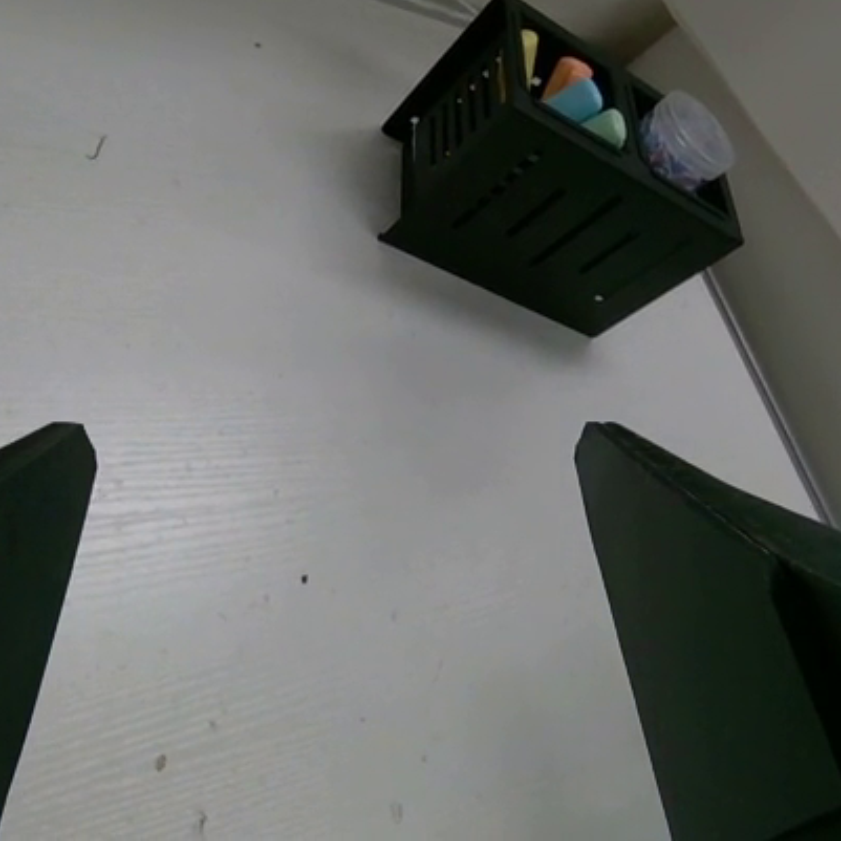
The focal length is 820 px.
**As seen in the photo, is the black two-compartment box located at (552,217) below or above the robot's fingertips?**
Above.

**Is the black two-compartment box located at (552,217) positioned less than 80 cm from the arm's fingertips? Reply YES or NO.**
YES.

